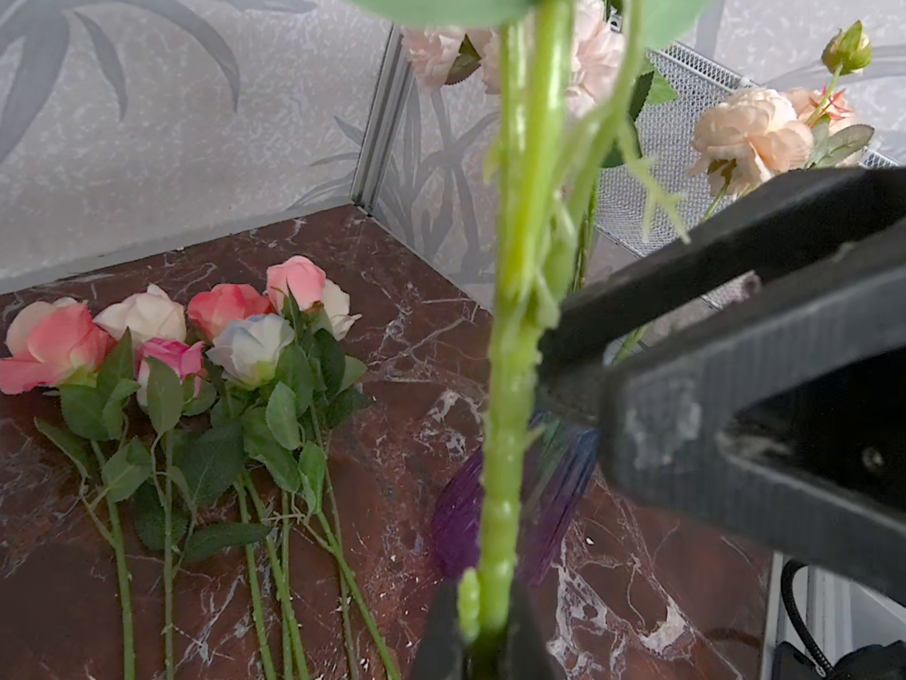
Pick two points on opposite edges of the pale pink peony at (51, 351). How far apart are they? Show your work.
True size ≈ 6.2 cm
Opposite edges: (41, 301), (59, 384)
Size in pixels = √((59 - 41)² + (384 - 301)²) = 85 px
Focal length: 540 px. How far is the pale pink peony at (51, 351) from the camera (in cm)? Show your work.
Depth = focal length × true size / size in pixels = 540 × 6.2 / 85 = 39.4 cm
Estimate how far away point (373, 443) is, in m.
0.515
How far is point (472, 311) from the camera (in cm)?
73.9
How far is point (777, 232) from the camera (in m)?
0.107
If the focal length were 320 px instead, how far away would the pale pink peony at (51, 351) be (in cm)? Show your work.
Depth = focal length × true size / size in pixels = 320 × 6.2 / 85 = 23.3 cm
